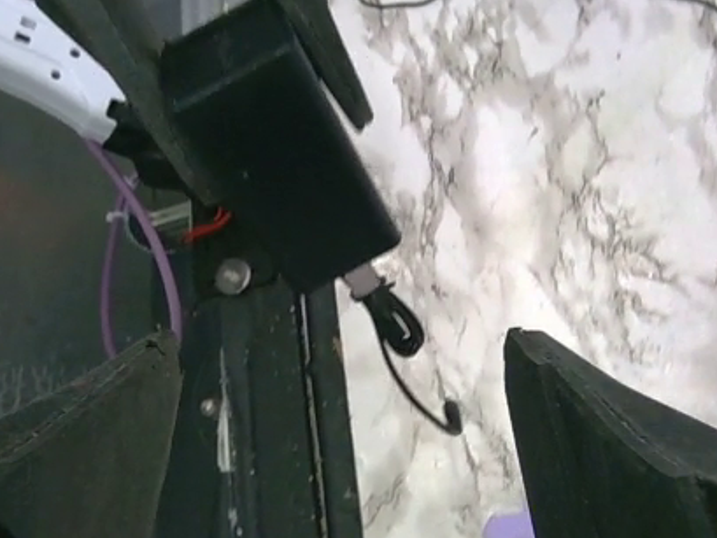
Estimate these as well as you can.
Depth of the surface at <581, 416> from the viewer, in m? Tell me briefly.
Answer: Looking through the camera, the surface at <581, 416> is about 0.095 m away.
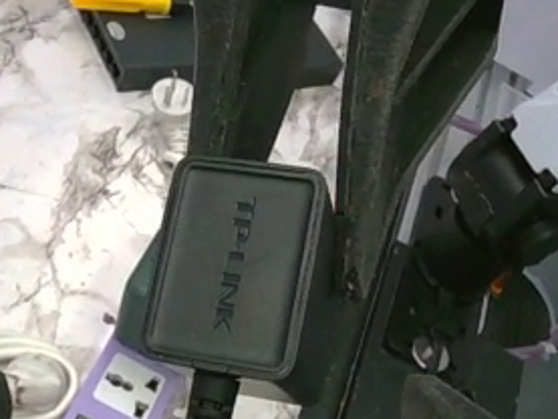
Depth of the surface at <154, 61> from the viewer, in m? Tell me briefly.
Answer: Looking through the camera, the surface at <154, 61> is about 0.637 m away.
